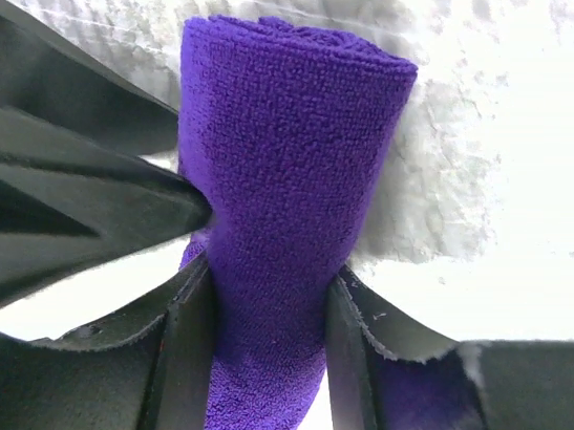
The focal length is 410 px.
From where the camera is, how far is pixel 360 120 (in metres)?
0.091

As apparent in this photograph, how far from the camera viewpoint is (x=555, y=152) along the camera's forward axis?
122mm

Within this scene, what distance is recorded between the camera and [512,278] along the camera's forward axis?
14.0cm

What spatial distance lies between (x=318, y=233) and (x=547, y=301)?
92 mm

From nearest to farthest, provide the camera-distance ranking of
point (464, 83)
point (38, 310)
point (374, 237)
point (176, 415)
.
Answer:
point (176, 415), point (464, 83), point (374, 237), point (38, 310)

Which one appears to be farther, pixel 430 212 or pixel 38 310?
pixel 38 310

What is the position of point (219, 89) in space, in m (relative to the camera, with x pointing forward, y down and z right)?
(0.092, -0.028, -0.015)

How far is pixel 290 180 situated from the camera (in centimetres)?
9.6

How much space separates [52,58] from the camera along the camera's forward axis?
0.131 m

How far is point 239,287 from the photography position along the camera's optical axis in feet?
0.370

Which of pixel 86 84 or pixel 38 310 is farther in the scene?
pixel 38 310

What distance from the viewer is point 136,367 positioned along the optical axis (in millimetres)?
64

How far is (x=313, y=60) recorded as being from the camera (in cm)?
8.4

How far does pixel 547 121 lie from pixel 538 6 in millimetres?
32

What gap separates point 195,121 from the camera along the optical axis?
10.2cm

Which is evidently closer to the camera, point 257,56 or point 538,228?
point 257,56

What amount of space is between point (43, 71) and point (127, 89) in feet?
0.085

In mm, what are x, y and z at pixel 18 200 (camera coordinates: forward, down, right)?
(97, -3, -64)

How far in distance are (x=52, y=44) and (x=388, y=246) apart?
13.2 centimetres

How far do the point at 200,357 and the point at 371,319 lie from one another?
0.047m

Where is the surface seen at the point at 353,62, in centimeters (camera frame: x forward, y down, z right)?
(8.5, -3.2, 1.4)

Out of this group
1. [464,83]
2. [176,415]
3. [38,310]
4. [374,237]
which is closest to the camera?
[176,415]
